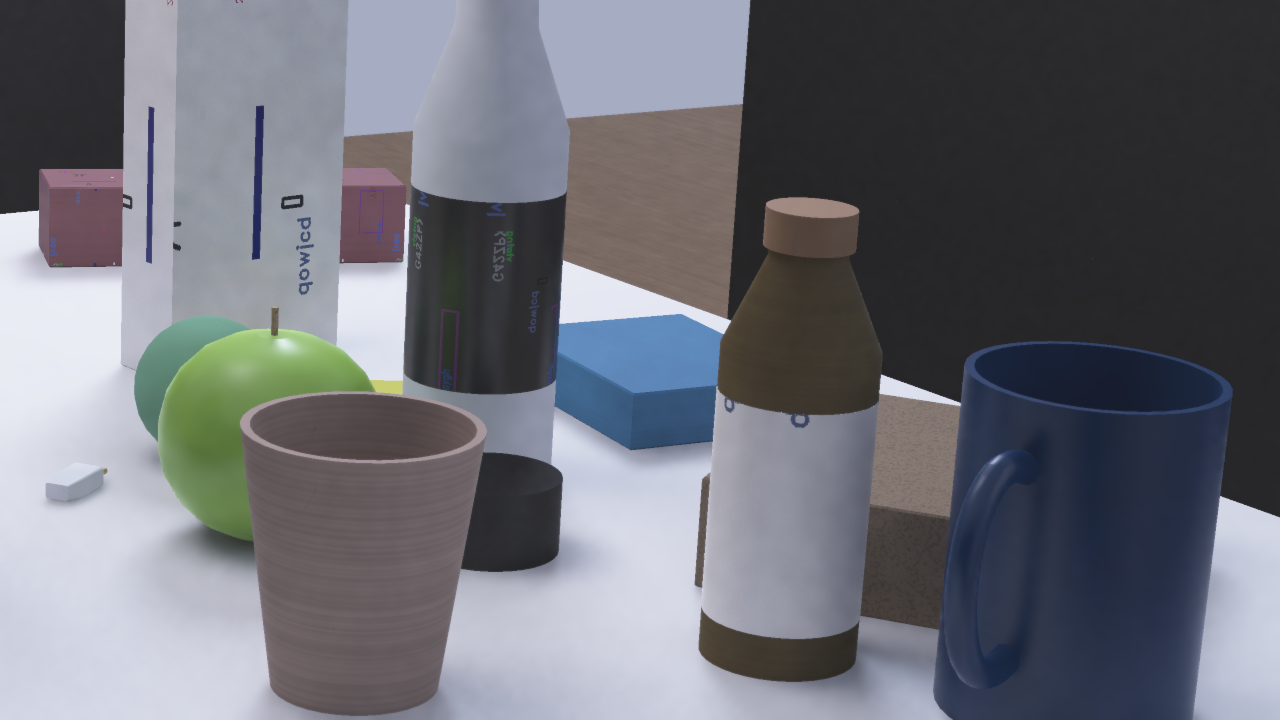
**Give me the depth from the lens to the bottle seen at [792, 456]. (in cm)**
approx. 88.6 cm

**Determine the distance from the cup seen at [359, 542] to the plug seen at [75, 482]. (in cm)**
approx. 23.7 cm

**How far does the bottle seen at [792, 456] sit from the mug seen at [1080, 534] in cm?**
approx. 9.8 cm

